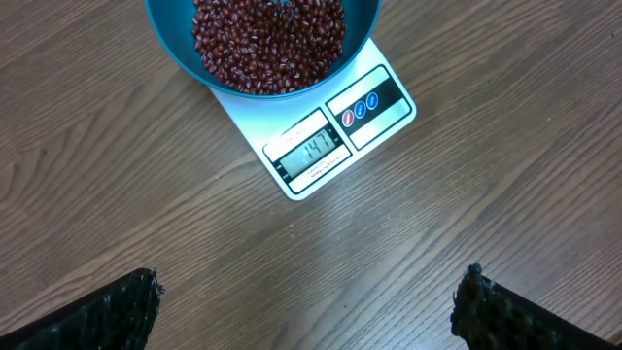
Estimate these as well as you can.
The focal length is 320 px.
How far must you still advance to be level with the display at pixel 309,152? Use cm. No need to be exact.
Approx. 21 centimeters

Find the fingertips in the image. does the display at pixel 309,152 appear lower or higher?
Higher

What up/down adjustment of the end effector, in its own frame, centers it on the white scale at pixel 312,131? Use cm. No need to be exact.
Down 2 centimeters

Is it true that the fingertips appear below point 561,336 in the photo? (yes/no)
No

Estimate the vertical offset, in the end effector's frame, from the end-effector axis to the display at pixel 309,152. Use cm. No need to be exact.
Down 4 centimeters

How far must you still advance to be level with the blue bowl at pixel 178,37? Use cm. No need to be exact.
Approx. 20 centimeters

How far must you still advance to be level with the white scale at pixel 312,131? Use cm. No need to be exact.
Approx. 22 centimeters

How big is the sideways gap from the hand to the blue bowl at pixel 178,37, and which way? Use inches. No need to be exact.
Left 4 inches

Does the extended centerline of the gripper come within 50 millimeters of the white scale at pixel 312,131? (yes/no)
Yes

